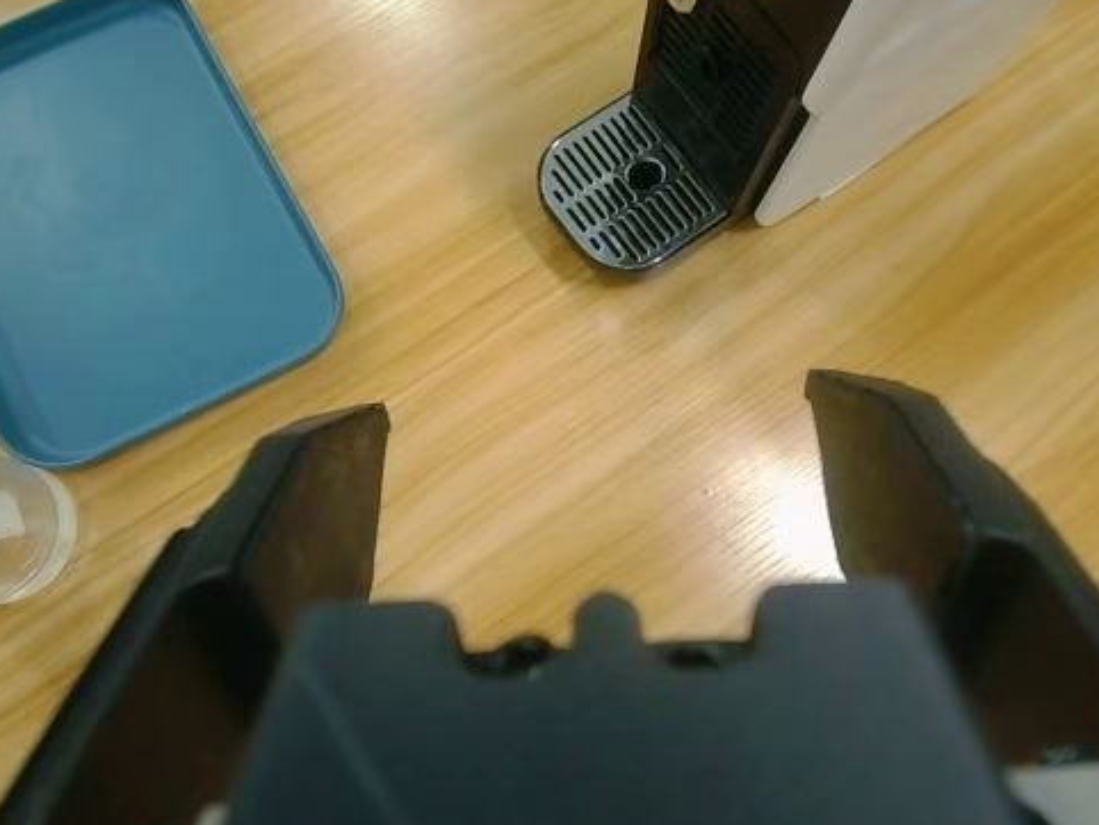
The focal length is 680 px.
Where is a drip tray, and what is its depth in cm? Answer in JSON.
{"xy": [621, 188], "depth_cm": 34.4}
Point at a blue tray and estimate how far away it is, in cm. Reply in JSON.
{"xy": [128, 267], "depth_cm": 33.5}
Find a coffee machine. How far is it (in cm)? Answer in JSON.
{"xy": [833, 5], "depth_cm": 21.7}
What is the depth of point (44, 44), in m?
0.351
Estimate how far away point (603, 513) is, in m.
0.335
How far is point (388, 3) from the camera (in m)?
0.375
